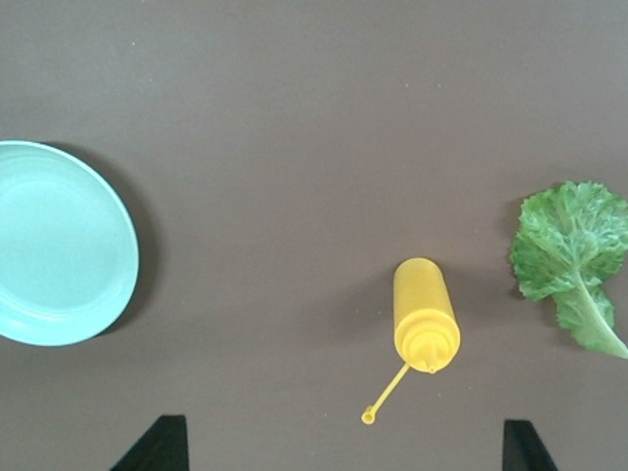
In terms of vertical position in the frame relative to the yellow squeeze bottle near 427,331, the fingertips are further down.
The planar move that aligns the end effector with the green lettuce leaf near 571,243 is 18 centimeters to the right and 1 centimeter up.
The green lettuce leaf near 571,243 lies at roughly 49 centimeters from the camera.
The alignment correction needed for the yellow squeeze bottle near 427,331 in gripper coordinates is 4 centimeters to the right and 3 centimeters down.
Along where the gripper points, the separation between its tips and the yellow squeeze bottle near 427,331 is 21 centimeters.
